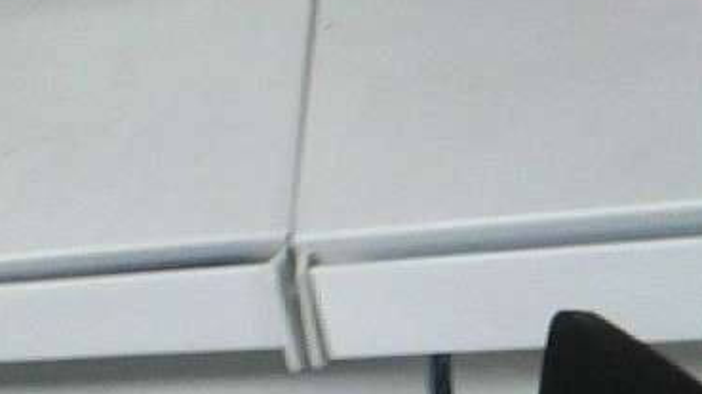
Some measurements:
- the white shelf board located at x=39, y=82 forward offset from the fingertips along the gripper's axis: 242 millimetres
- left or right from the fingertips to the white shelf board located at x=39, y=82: left
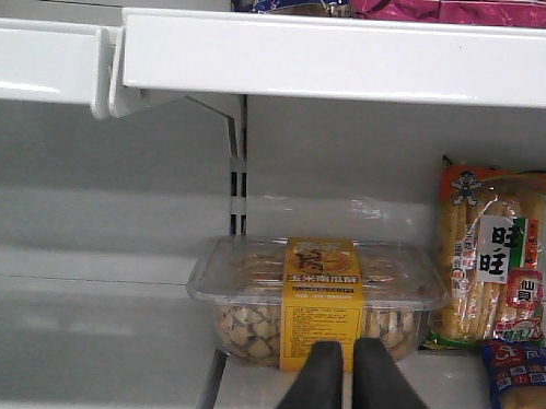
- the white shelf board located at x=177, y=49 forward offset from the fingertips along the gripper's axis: 122 millimetres
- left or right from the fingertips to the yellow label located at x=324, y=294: left
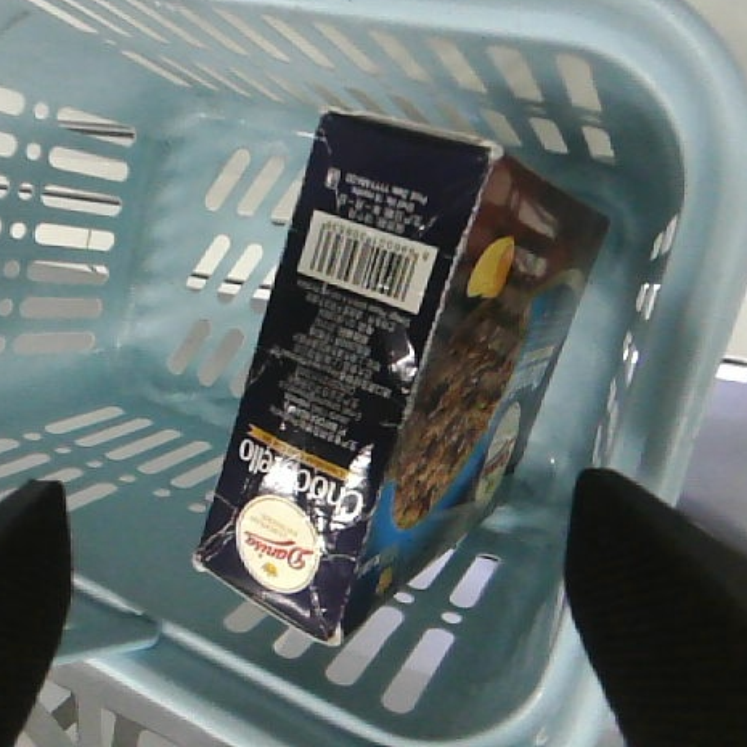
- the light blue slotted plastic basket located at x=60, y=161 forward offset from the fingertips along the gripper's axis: 244 millimetres
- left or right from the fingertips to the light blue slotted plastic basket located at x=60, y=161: left
